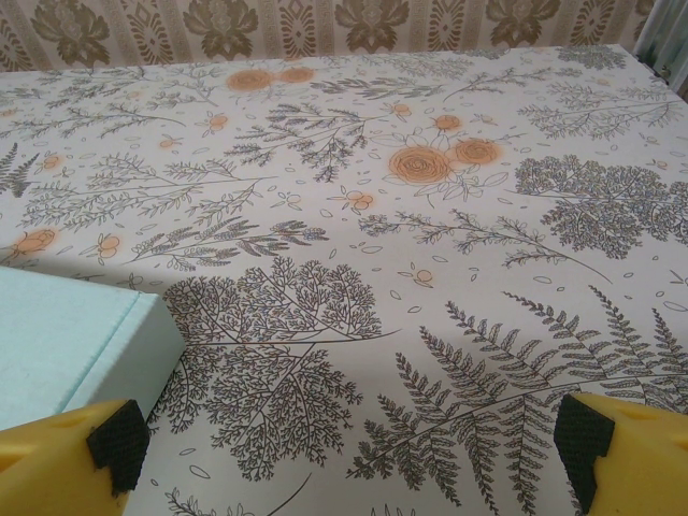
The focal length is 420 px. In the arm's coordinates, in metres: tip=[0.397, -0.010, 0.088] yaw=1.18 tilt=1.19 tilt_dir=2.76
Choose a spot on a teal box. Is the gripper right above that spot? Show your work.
Teal box: at (82, 343)
Spot straight below the gripper: (358, 502)
Error right in the image: about -0.093 m
Error up in the image: about 0.040 m
Image right, in the arm's axes = (cos(yaw), sin(yaw)) = (cos(1.18), sin(1.18)) = (0.381, 0.925)
Image up, in the arm's axes = (-sin(yaw), cos(yaw)) = (-0.925, 0.381)
Move = error right * image right + error up * image up = -0.093 * (0.381, 0.925) + 0.040 * (-0.925, 0.381) = (-0.072, -0.071) m
Target = tip + move = (0.397, -0.010) + (-0.072, -0.071) = (0.325, -0.081) m
Distance to move = sqrt((-0.072)^2 + (-0.071)^2) = 0.101 m
Lined up (within 0.02 m)? 0.101 >= 0.02, so no
